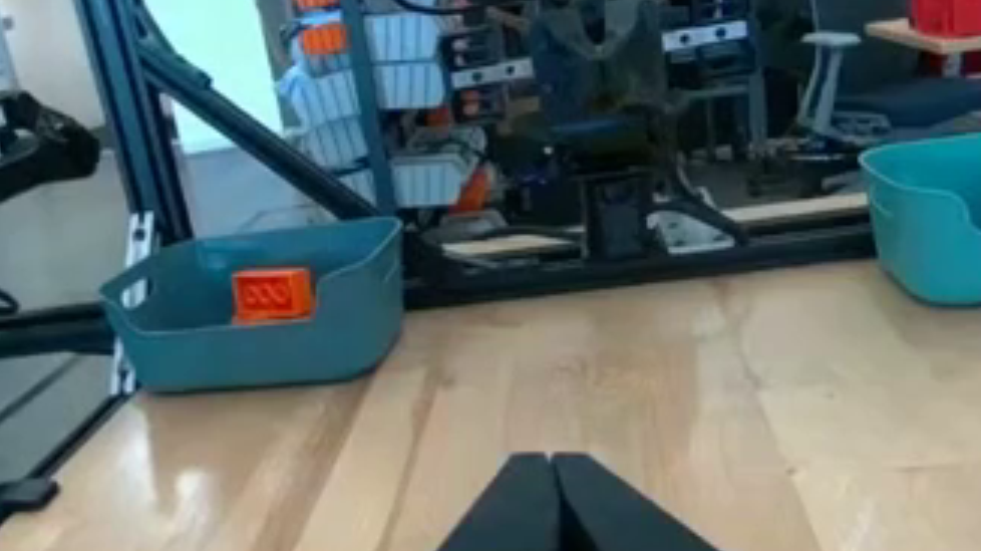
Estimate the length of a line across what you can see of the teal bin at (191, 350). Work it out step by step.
Physical size ≈ 19.2 cm
Edge pixels: (115, 328), (402, 293)
Size in the image = sqrt((402 - 115)^2 + (328 - 293)^2) = 289 px
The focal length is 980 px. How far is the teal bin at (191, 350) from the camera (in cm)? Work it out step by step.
Depth = focal length * physical size / size in the image = 980 * 19.2 / 289 = 65.1 cm
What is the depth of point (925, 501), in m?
0.404
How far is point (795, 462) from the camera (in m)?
0.452
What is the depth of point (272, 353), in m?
0.630
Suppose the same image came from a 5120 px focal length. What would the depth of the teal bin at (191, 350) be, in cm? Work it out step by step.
Depth = focal length * physical size / size in the image = 5120 * 19.2 / 289 = 340.2 cm
